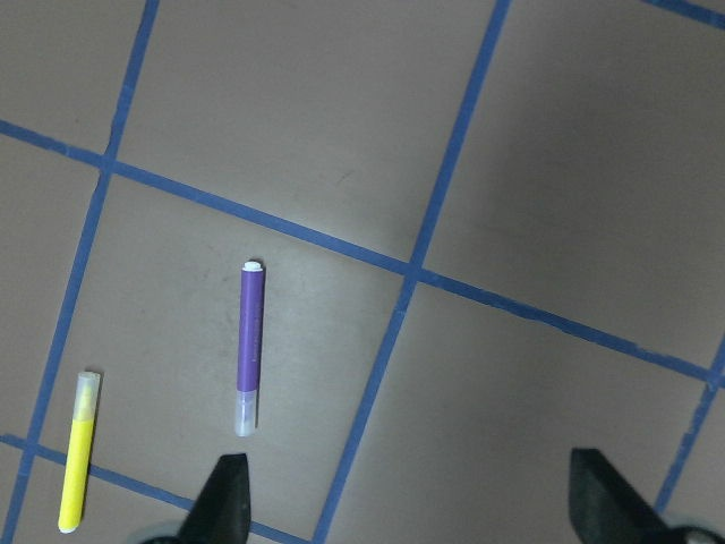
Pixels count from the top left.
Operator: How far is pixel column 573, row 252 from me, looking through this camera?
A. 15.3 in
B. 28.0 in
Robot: A
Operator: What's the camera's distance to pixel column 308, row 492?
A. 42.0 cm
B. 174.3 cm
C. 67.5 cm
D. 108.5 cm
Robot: A
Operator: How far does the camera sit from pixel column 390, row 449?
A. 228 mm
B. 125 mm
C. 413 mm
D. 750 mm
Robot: C
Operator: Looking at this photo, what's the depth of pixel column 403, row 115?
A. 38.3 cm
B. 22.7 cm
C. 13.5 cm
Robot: A
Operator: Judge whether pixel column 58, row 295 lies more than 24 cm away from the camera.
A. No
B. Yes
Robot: B
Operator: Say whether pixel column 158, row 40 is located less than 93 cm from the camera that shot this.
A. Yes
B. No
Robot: A
